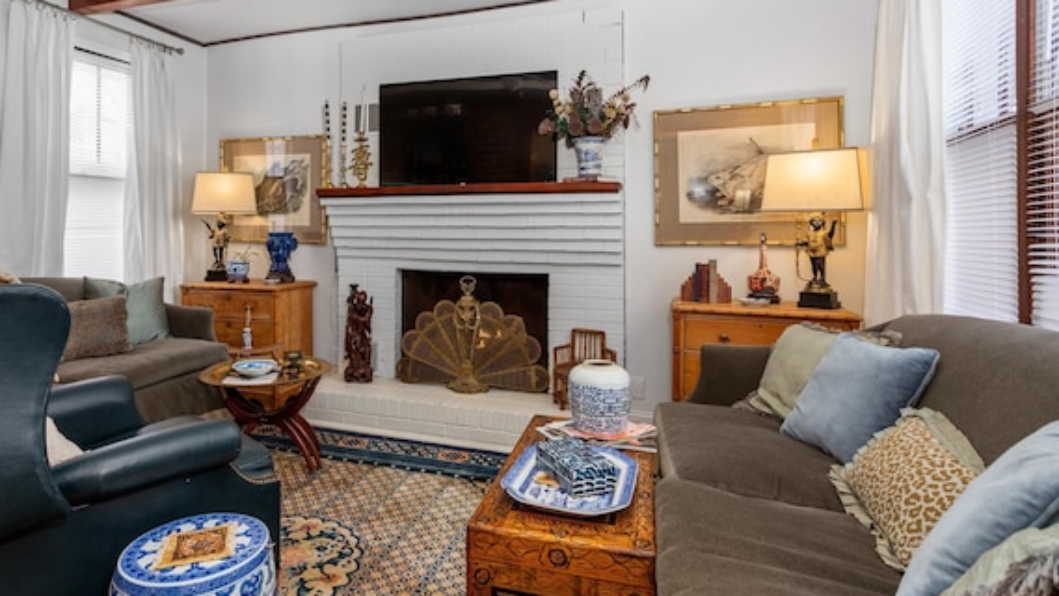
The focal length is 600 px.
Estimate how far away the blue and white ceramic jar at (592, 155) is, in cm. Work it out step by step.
Opposite edges: (590, 136), (590, 180)
Actual size ≈ 24.9 cm
Size in the image = 180 − 136 = 44 px
Distance = focal length × actual size ÷ size in the image = 600 × 24.9 ÷ 44 = 339.5 cm
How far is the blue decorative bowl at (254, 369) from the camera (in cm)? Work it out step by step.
Opposite edges: (232, 369), (277, 367)
Actual size ≈ 21.3 cm
Size in the image = √((277 − 232)² + (369 − 367)²) = 45 px
Distance = focal length × actual size ÷ size in the image = 600 × 21.3 ÷ 45 = 284.0 cm
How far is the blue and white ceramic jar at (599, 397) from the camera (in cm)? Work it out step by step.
Opposite edges: (599, 359), (599, 435)
Actual size ≈ 23.4 cm
Size in the image = 435 − 359 = 76 px
Distance = focal length × actual size ÷ size in the image = 600 × 23.4 ÷ 76 = 184.7 cm
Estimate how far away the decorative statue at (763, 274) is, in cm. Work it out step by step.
Opposite edges: (763, 233), (763, 300)
Actual size ≈ 36.3 cm
Size in the image = 300 − 233 = 67 px
Distance = focal length × actual size ÷ size in the image = 600 × 36.3 ÷ 67 = 325.1 cm
